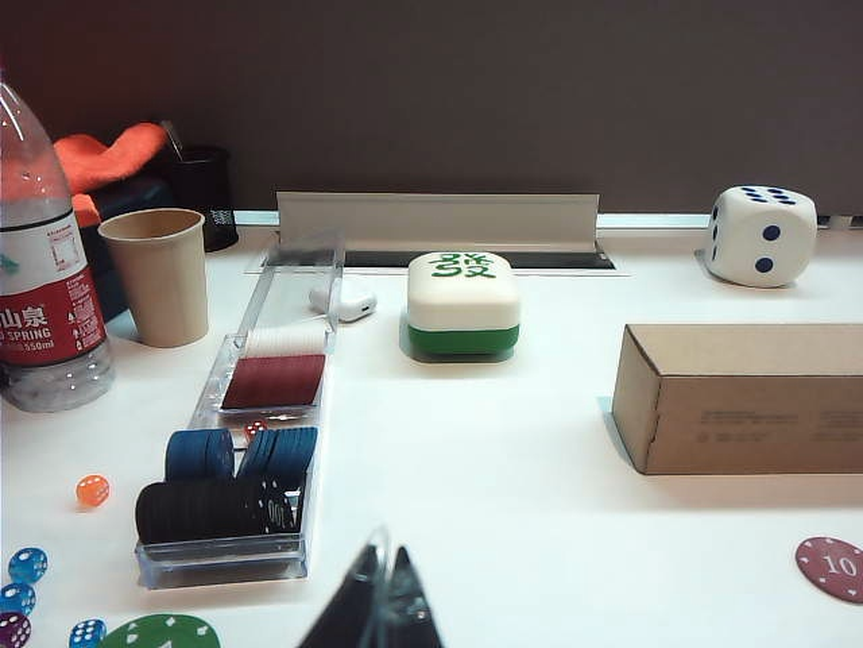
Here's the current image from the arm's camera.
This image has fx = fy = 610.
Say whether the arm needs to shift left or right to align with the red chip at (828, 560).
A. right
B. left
A
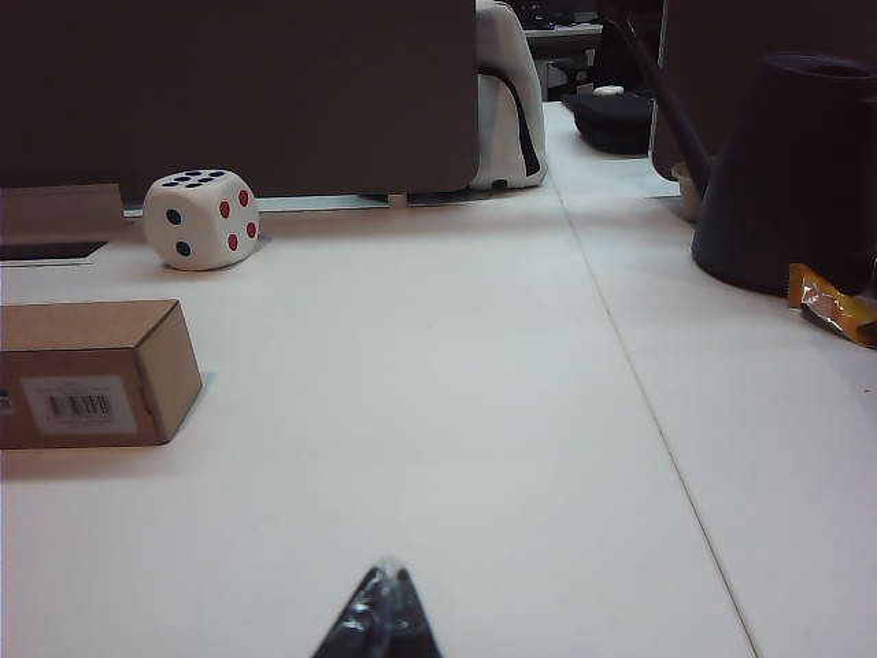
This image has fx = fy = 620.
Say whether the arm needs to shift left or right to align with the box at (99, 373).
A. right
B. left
B
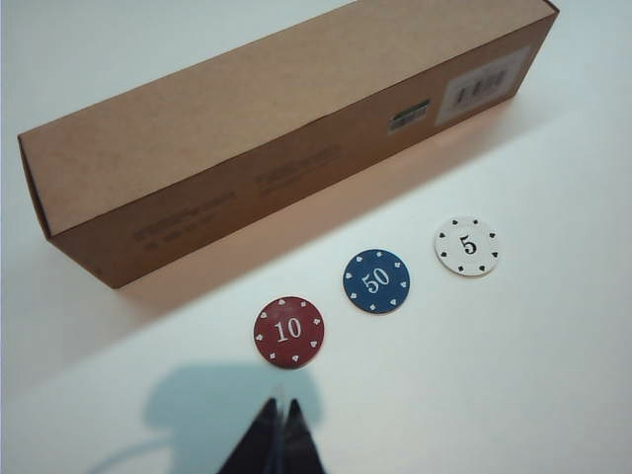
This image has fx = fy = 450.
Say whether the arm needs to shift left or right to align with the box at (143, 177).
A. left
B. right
A
